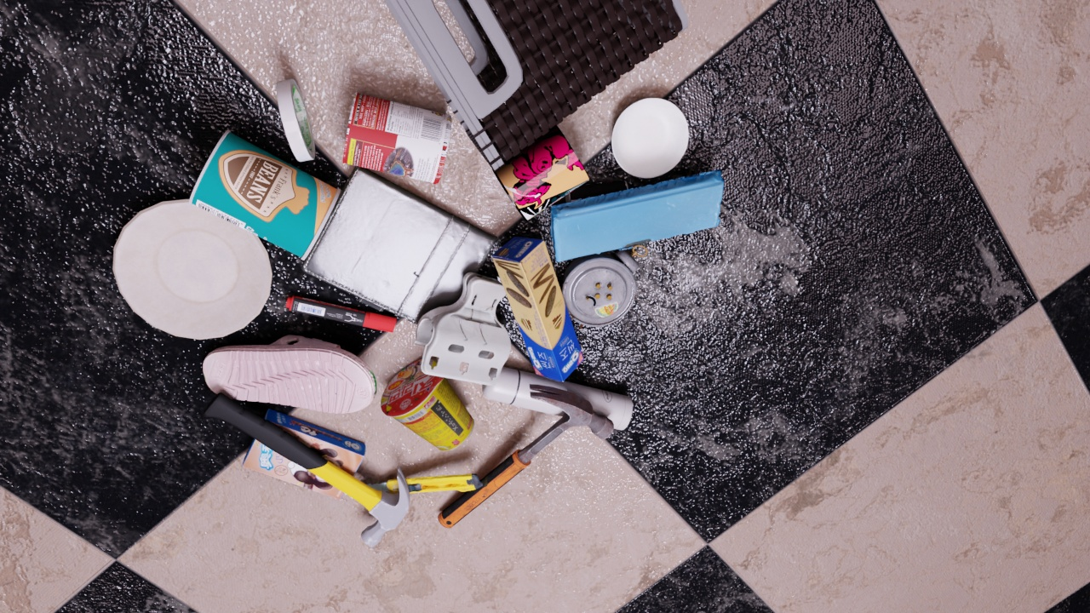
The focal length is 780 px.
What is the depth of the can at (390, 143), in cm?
94.9
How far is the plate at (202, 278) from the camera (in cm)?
100.3
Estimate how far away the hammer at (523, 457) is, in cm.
115.7
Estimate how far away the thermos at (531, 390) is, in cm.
115.0
